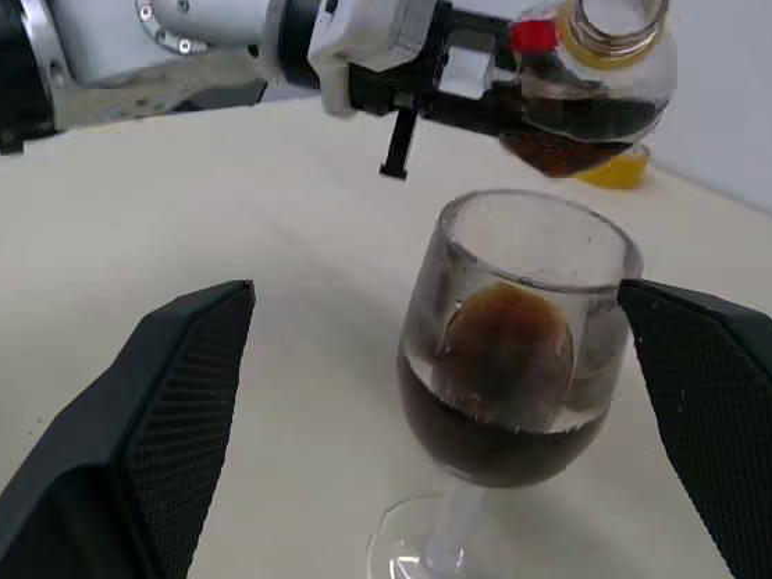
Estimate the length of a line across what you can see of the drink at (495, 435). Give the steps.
Physical size ≈ 5.5 cm
Endpoints: (404, 411), (574, 457)
Apparent size = √((574 − 404)² + (457 − 411)²) = 176 px
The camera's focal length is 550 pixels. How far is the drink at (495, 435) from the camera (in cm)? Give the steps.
Distance = focal length × physical size ÷ apparent size = 550 × 5.5 ÷ 176 = 17.2 cm
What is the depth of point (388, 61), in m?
0.187
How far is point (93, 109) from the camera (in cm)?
25.6
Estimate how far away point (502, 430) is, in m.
0.159
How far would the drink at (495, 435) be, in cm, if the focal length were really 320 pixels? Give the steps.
Distance = focal length × physical size ÷ apparent size = 320 × 5.5 ÷ 176 = 10.0 cm
